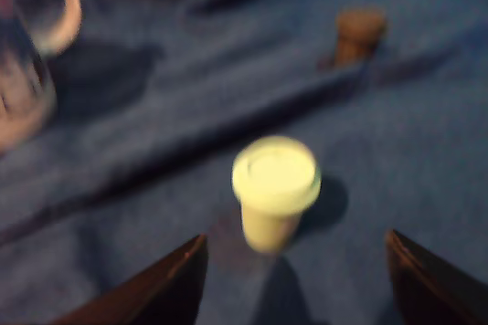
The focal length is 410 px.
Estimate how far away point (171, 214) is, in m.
0.20
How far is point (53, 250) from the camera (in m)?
0.17
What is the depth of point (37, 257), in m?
0.17
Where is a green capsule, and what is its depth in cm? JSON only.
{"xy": [276, 188], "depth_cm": 16.1}
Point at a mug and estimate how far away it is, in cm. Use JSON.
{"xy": [15, 68], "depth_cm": 20.2}
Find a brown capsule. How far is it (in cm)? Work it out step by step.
Location: (359, 33)
Opposite edges: (360, 9), (360, 60)
Apparent size = 60 - 9 = 51 px
True size ~ 3.5 cm
Depth = focal length * true size / apparent size = 410 * 3.5 / 51 = 28.1 cm
